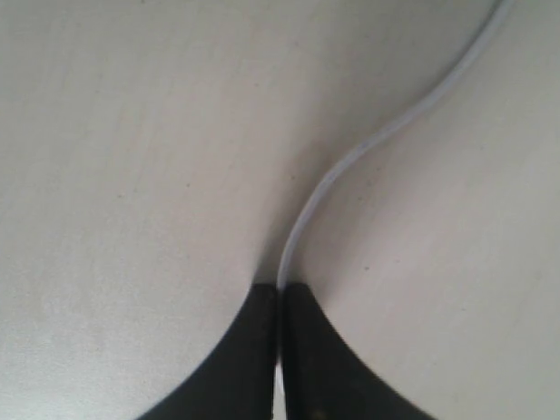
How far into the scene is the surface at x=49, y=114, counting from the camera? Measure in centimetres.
Around 10.6 cm
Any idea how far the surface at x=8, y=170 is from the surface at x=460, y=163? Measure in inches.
Around 4.5 in
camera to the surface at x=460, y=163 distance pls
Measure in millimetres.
Around 117 mm
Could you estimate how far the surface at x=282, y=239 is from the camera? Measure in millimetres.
Around 121 mm
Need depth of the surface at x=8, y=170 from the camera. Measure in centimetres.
Around 10.9 cm
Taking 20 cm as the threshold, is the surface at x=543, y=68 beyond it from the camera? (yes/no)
No
